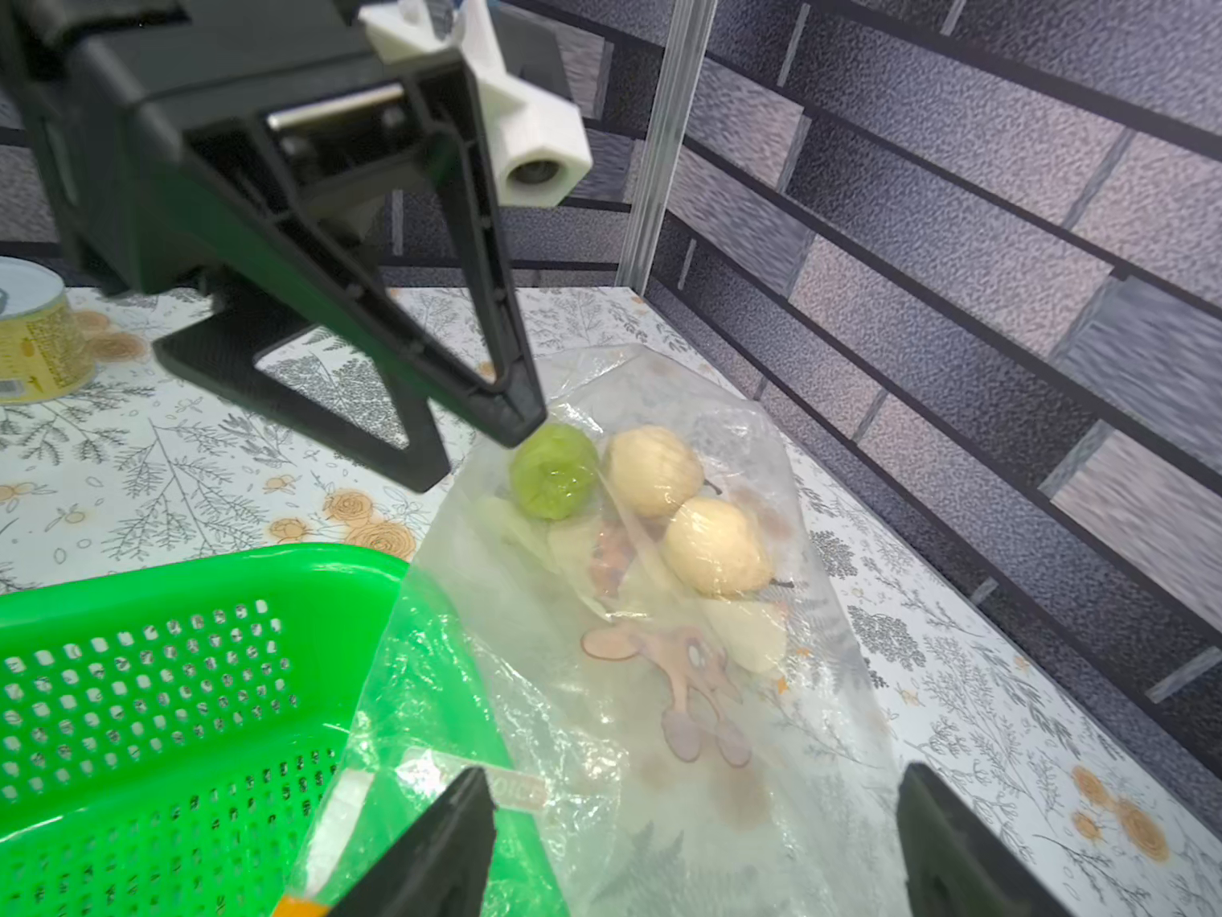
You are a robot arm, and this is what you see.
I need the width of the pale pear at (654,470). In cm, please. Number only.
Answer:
7.1
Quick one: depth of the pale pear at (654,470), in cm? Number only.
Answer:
43.7
